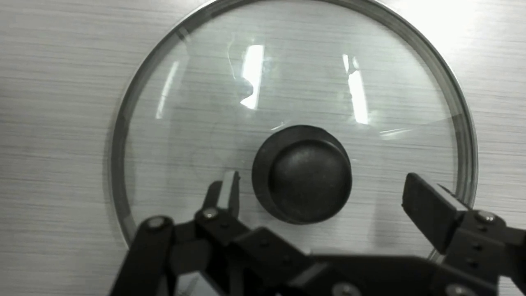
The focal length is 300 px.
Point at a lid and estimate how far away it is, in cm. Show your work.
Location: (264, 68)
Edge pixels: (118, 115), (474, 131)
Size in pixels = √((474 − 118)² + (131 − 115)²) = 356 px
Physical size ≈ 24.9 cm
Distance from the camera = focal length × physical size ÷ size in pixels = 300 × 24.9 ÷ 356 = 21.0 cm
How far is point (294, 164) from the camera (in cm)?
16.1
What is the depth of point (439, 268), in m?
0.080
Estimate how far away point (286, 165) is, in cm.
16.2
